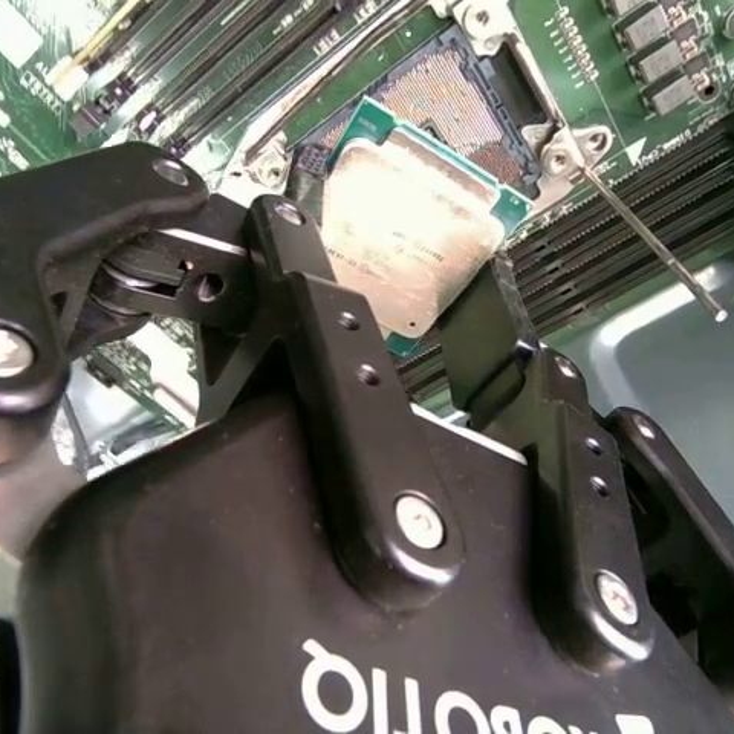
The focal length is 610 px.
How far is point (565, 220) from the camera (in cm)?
19.8
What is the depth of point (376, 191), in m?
0.141
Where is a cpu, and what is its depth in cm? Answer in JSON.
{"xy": [402, 231], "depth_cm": 14.7}
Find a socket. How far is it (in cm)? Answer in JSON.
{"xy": [465, 109], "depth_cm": 17.4}
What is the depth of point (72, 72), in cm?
16.8
